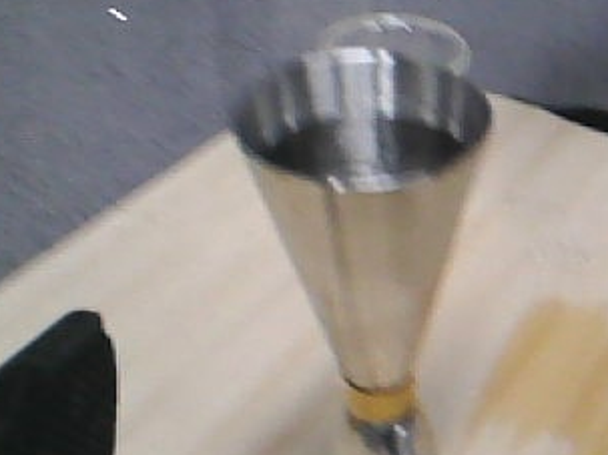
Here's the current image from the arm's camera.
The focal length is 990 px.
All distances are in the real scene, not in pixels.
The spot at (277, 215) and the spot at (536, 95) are 30.6 centimetres apart.
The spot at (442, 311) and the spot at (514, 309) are 2.3 centimetres apart.
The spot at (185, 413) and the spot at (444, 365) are 7.3 centimetres apart.
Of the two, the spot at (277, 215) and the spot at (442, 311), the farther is the spot at (442, 311).
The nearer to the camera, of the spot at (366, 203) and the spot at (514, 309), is the spot at (366, 203).
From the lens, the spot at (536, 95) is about 45.9 centimetres away.
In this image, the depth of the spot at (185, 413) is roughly 28.5 centimetres.
